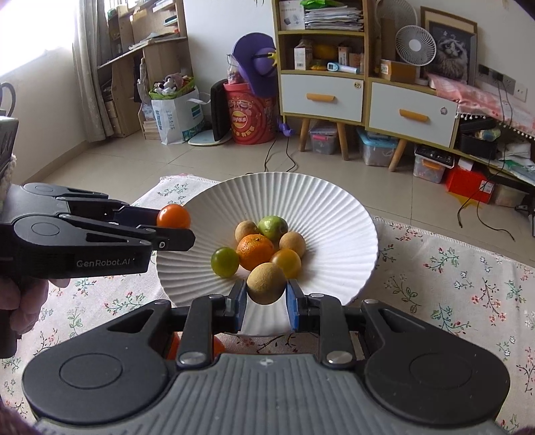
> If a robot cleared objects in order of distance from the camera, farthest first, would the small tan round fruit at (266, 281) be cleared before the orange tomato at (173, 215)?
No.
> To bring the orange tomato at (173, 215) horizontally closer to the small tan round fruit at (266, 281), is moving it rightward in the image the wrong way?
No.
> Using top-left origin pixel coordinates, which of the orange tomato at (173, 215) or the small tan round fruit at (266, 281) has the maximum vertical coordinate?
The small tan round fruit.
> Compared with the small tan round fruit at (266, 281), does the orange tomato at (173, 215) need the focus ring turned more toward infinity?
Yes.
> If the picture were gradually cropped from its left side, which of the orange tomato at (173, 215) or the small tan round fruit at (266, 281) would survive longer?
The small tan round fruit.
